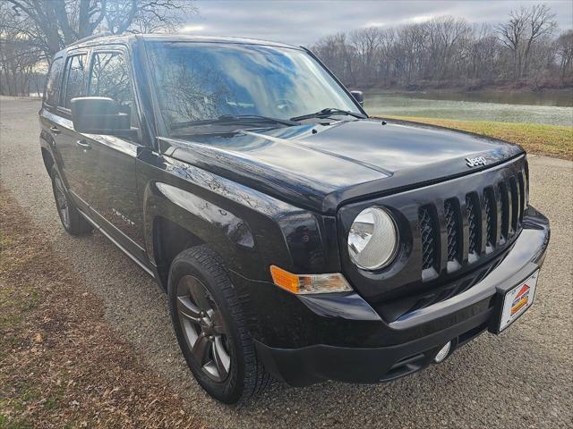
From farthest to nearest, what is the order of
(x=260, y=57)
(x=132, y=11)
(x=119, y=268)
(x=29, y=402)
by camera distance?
(x=132, y=11) → (x=119, y=268) → (x=260, y=57) → (x=29, y=402)

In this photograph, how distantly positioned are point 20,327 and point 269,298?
2.28m

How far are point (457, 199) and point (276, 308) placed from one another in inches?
36.9

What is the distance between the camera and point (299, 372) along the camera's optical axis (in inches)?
73.0

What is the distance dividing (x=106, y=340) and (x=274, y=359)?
1.62 m

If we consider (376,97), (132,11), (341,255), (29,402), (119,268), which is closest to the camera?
(341,255)

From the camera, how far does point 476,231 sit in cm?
207

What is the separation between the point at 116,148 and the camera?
2.99 m

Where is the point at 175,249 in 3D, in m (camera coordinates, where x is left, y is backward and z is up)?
(0.70, -2.72, -0.22)

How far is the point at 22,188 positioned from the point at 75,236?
334 centimetres

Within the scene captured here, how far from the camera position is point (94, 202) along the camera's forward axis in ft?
12.2

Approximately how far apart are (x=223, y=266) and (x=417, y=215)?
925mm

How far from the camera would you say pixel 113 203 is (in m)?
3.29

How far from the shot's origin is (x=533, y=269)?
2.24 meters

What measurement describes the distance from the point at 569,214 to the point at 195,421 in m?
5.17

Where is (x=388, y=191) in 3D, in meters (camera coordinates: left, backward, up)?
(-0.42, -1.79, 0.09)

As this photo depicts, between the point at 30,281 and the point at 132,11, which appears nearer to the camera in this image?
the point at 30,281

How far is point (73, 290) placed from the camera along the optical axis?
12.2 ft

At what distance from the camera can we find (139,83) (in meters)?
2.72

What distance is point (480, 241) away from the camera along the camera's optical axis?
81.9 inches

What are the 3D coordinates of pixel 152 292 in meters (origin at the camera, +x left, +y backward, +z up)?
(1.12, -3.65, -0.66)

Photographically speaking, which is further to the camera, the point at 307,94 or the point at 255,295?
the point at 307,94

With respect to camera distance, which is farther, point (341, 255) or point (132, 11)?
point (132, 11)
